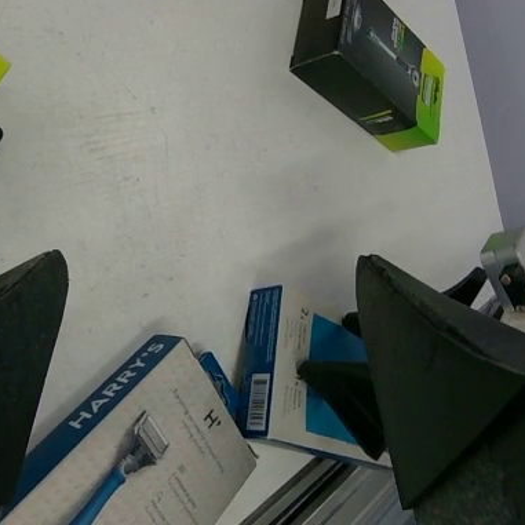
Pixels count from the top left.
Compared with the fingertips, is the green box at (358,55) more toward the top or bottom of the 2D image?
top
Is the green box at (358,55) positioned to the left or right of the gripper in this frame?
right
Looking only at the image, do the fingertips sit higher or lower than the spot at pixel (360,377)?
higher
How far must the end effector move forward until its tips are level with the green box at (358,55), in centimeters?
32.4
